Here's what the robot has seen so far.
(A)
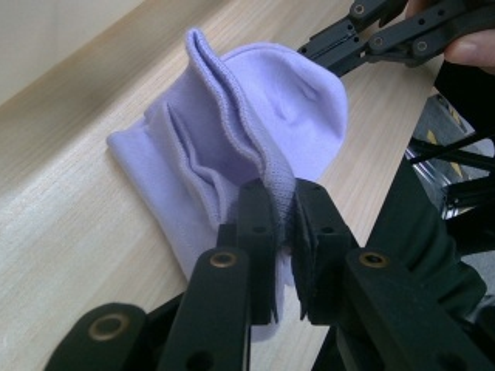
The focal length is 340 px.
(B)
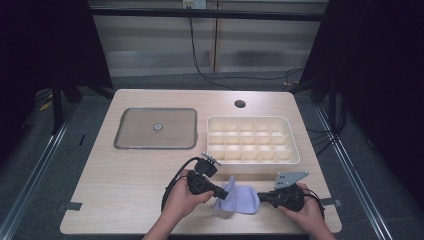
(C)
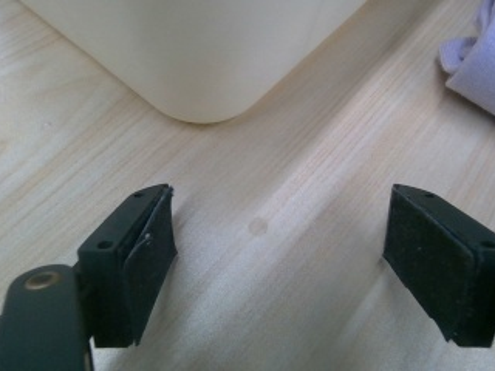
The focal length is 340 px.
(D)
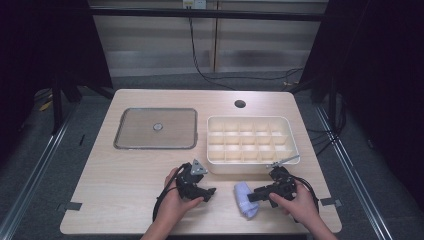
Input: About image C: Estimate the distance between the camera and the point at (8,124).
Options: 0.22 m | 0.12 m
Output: 0.12 m
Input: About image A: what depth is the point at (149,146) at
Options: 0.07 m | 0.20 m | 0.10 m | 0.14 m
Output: 0.14 m
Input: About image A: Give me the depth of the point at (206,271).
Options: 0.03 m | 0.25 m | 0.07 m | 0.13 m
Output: 0.07 m
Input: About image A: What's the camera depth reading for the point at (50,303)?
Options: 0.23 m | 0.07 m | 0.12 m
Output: 0.12 m
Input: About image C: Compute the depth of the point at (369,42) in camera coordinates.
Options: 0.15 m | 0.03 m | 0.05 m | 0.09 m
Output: 0.15 m
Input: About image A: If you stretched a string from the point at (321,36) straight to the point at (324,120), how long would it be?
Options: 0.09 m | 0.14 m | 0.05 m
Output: 0.05 m
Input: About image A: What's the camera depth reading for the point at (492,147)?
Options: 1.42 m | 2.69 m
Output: 1.42 m
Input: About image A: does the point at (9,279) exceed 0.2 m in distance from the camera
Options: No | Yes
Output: No
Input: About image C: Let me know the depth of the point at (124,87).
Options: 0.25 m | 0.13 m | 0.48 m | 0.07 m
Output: 0.13 m
